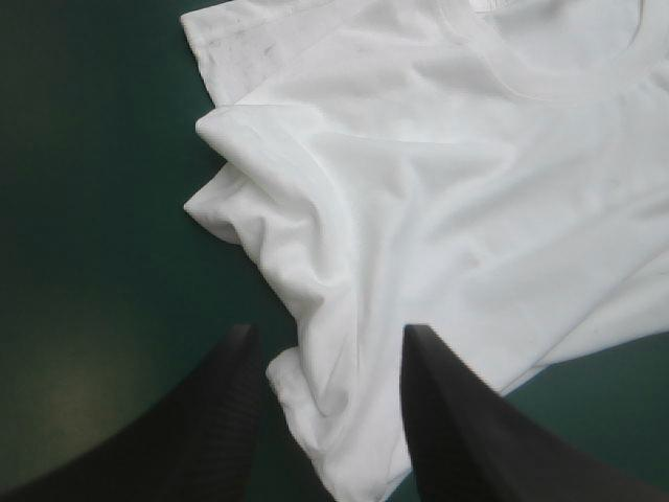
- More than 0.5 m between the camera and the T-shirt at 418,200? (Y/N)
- N.
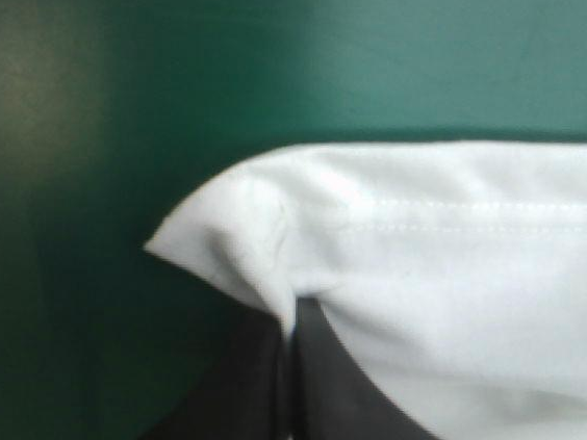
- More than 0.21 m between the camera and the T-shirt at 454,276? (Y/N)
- N.
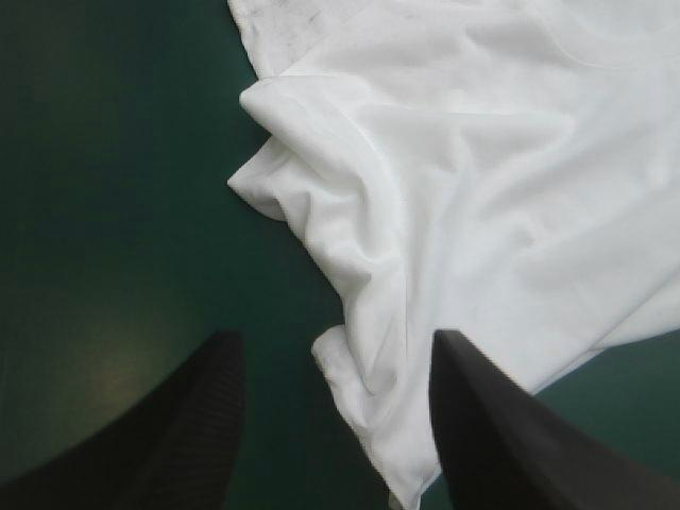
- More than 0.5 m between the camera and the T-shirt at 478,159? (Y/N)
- N.
